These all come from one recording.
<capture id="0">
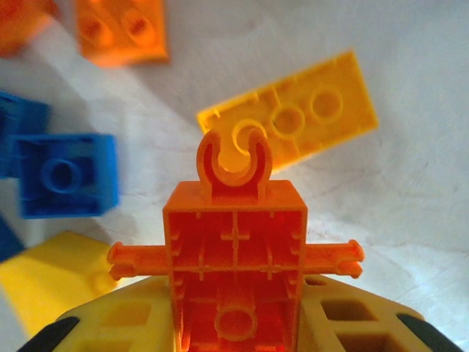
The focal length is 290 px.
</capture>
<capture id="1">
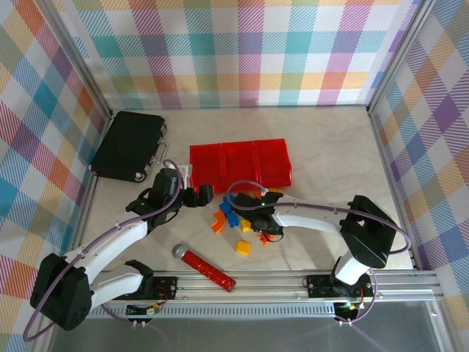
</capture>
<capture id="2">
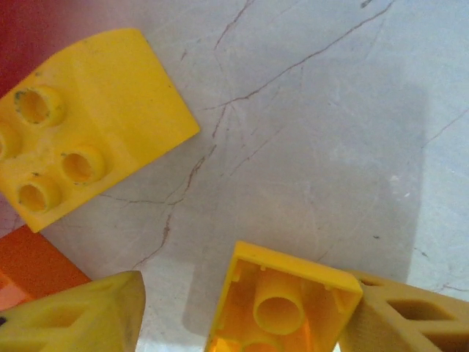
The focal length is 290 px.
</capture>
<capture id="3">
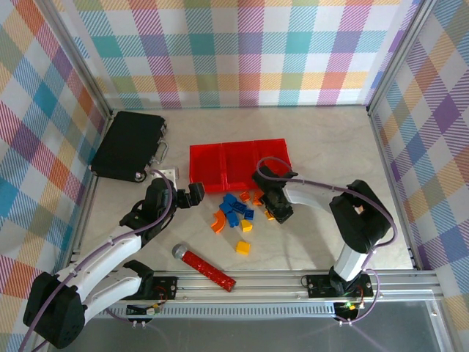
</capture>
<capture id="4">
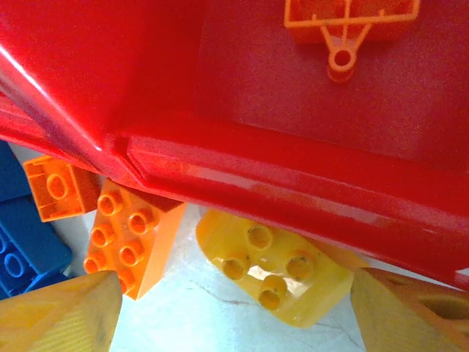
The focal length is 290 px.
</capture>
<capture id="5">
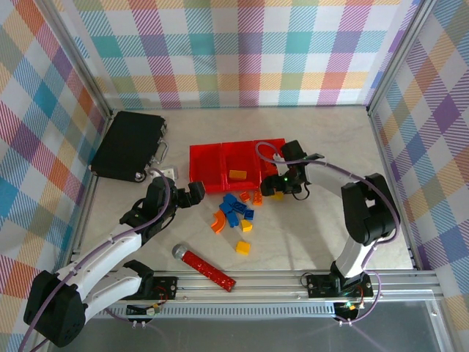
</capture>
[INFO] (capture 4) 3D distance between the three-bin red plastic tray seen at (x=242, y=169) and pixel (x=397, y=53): 6 cm
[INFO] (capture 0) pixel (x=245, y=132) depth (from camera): 11 cm
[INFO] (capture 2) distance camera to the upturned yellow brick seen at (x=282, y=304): 8 cm
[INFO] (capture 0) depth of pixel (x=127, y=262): 7 cm
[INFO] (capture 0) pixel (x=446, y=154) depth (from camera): 14 cm
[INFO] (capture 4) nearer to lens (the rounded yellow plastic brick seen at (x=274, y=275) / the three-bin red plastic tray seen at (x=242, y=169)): the three-bin red plastic tray
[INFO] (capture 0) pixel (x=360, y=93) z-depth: 11 cm
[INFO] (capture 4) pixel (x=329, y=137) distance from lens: 10 cm
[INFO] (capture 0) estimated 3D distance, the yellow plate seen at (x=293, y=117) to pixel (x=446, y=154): 8 cm
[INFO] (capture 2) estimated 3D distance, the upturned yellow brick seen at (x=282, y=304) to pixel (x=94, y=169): 6 cm
